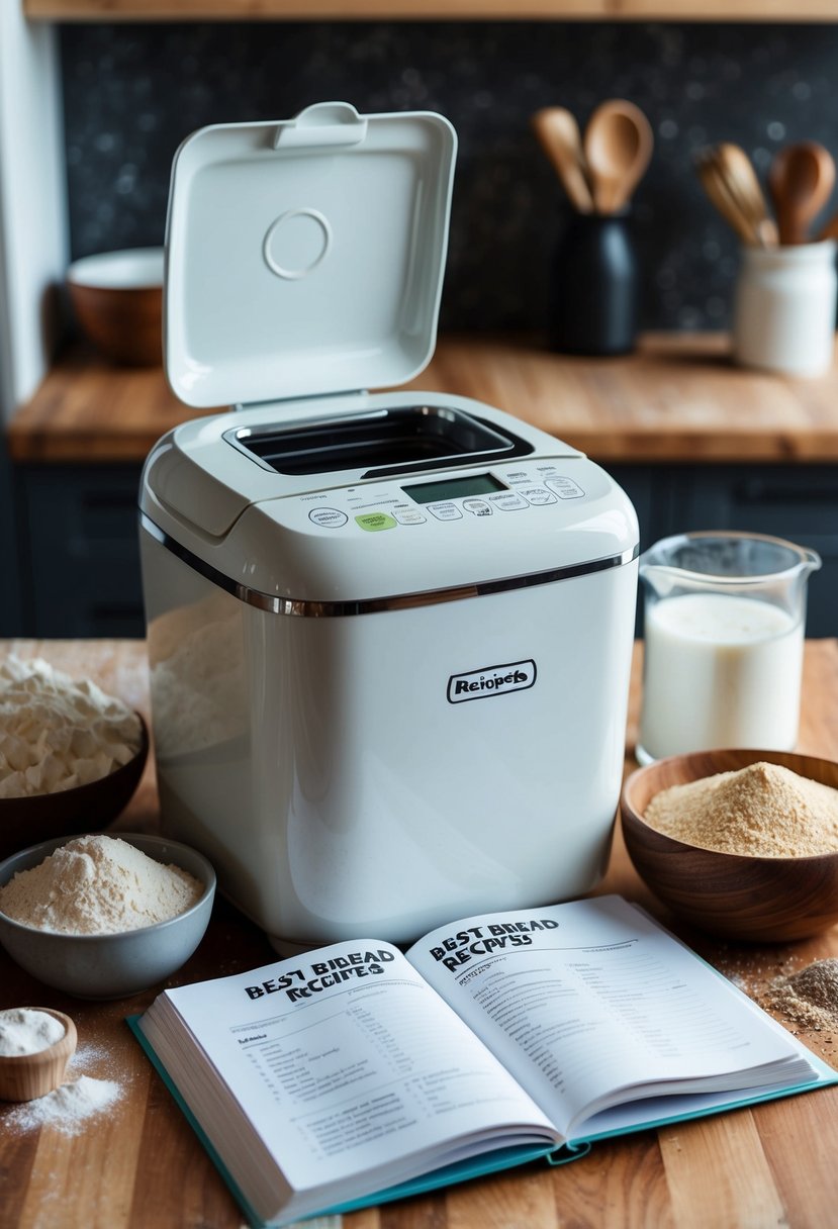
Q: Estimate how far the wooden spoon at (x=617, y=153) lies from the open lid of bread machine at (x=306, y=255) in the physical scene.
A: 102 centimetres
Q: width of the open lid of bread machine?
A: 22 centimetres
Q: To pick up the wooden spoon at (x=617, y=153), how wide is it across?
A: 7 centimetres
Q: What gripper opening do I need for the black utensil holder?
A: 10 centimetres
